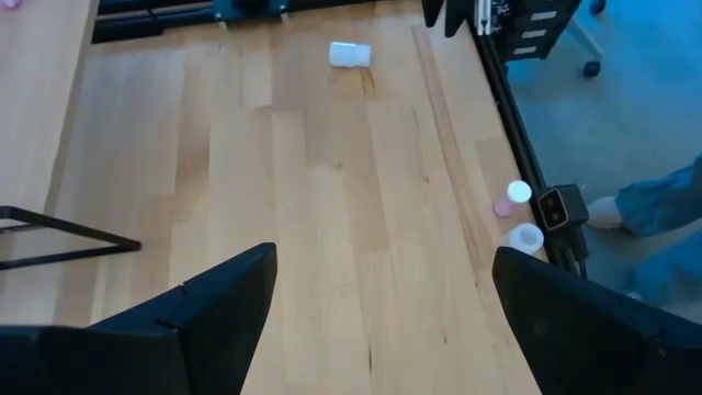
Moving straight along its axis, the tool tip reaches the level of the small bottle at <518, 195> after 283 mm.
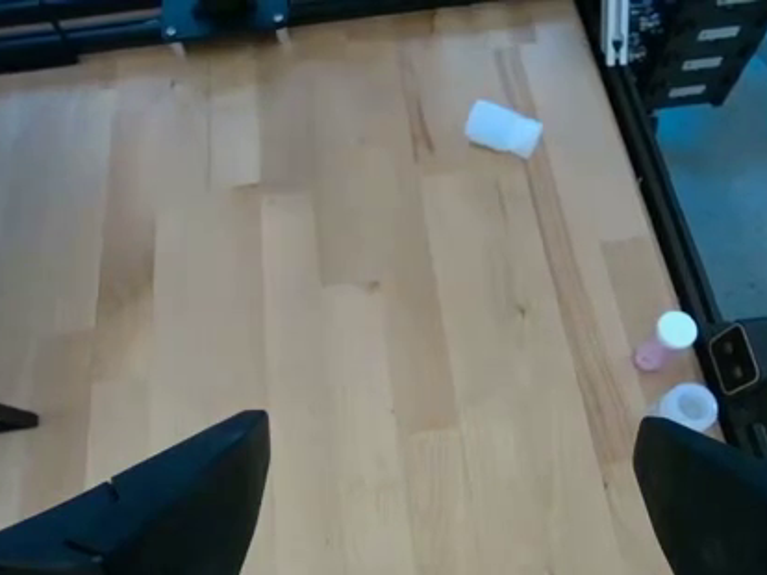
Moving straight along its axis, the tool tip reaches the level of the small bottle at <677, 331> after 284 mm.
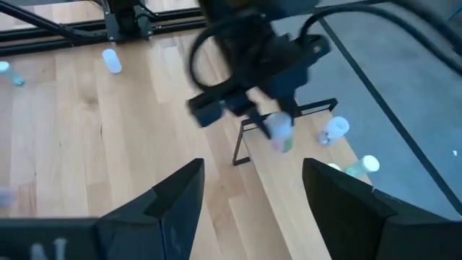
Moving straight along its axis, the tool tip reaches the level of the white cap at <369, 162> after 235 mm.
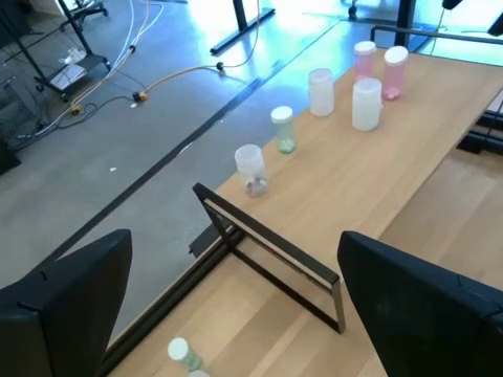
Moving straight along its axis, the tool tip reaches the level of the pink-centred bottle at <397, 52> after 370 mm.
